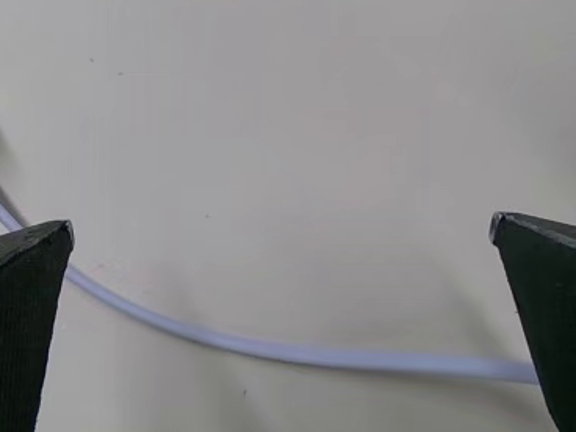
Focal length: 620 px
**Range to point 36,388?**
8.3 centimeters

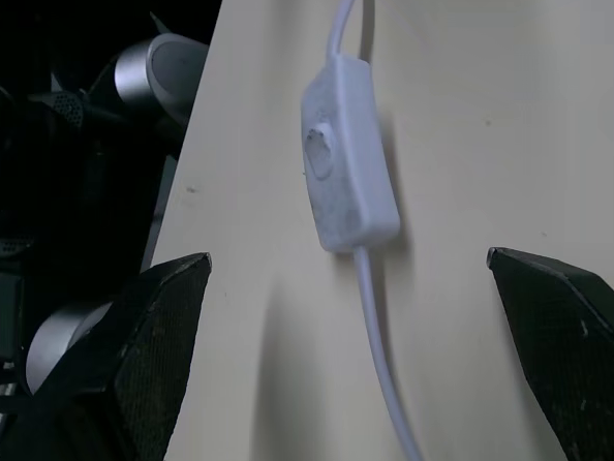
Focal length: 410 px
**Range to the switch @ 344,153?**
11.2 centimeters

